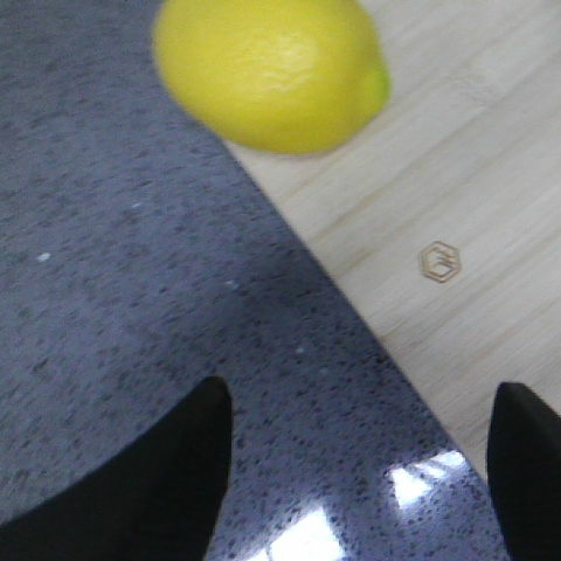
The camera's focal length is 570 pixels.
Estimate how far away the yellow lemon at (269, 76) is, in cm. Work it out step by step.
Actual size ≈ 8.1 cm
Endpoints: (160, 76), (388, 76)
Size in pixels = 388 - 160 = 228 px
Distance from the camera = focal length × actual size / size in pixels = 570 × 8.1 / 228 = 20.2 cm
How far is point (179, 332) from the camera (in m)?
0.25
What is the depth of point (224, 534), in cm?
23.6
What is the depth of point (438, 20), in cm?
25.6
